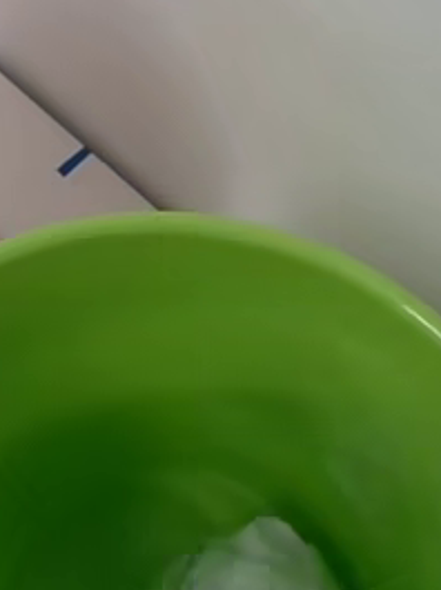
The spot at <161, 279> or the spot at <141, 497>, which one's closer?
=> The spot at <161, 279>
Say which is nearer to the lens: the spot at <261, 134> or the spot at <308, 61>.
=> The spot at <308, 61>
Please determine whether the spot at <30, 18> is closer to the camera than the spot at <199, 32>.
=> Nope
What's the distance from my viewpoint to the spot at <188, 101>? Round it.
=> ~0.36 metres
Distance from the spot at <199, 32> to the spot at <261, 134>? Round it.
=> ~0.04 metres
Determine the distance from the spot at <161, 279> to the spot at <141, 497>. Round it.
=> ~0.13 metres
